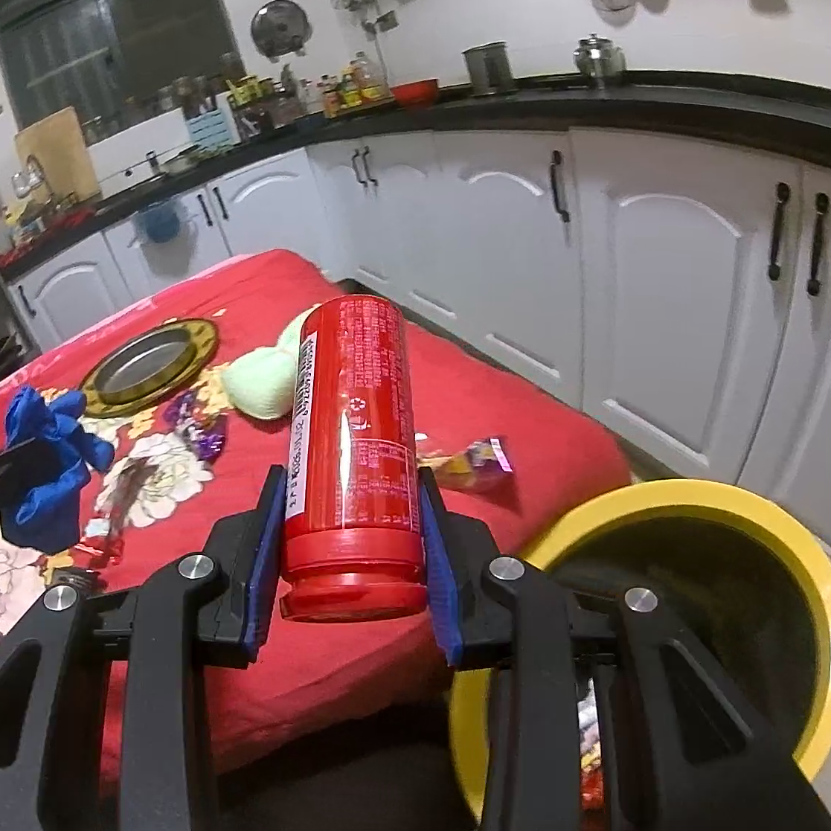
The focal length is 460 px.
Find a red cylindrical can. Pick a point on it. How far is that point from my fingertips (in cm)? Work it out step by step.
Where the fingertips would meet: pixel (354, 493), depth ≈ 12.9 cm
Red cylindrical can: pixel (352, 515), depth ≈ 9.4 cm
Forward = object depth − fingertip depth = 9.4 − 12.9 = -3.5 cm
Right of the fingertips ≈ -0.1 cm
Down from the fingertips ≈ -0.5 cm
Distance = √(forward² + right² + down²) = √((-3.5)² + (-0.1)² + (-0.5)²) = 3.5 cm
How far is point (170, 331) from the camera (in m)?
0.559
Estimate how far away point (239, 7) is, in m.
1.686
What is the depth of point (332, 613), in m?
0.089
